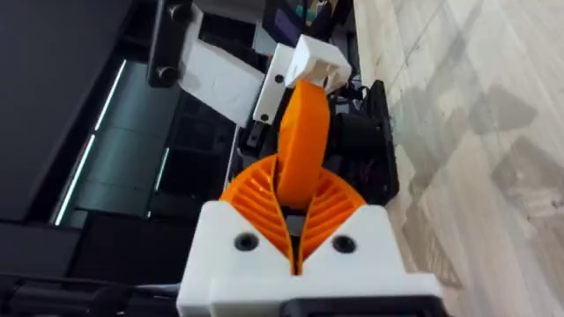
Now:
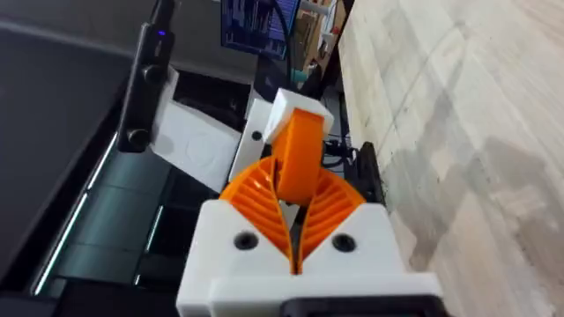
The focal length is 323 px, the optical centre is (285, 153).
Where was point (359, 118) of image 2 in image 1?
[371, 56]
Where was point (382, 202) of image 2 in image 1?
[389, 136]
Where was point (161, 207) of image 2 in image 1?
[167, 149]
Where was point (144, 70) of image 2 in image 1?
[171, 10]
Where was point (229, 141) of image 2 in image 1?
[252, 80]
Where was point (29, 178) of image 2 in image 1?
[38, 118]
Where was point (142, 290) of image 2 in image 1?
[155, 222]
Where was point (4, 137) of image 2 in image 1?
[8, 77]
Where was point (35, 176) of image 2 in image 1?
[44, 116]
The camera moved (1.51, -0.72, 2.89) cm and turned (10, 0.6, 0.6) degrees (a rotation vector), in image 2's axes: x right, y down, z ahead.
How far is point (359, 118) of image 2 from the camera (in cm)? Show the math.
Match in image 1: (371, 56)
Lens distortion: small
Corrected for the turn = (371, 56) rotated by (-10, -0.6, -0.6) degrees = (364, 114)
Disparity in x = 364 − 359 = 5 px, too small to triangulate
Estimated depth ≈ 59.6 cm
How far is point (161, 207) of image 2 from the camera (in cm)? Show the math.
Match in image 1: (167, 149)
Lens distortion: small
Corrected for the turn = (167, 149) rotated by (-10, -0.6, -0.6) degrees = (162, 207)
Disparity in x = 162 − 161 = 1 px, too small to triangulate
Estimated depth ≈ 366.7 cm
